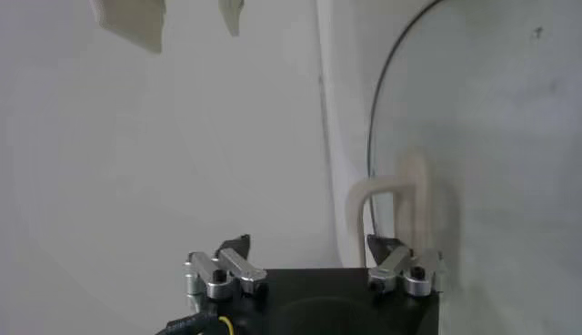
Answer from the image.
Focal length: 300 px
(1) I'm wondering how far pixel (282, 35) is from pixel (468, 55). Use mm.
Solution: I get 387 mm.
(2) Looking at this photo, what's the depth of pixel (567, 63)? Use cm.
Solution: About 12.2 cm from the camera.
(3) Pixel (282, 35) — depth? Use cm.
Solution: That's 50.3 cm.
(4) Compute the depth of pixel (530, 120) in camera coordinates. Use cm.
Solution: Maybe 14.0 cm.
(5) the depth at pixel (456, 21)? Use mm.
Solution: Roughly 176 mm from the viewpoint.
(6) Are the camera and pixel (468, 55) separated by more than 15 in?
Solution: no
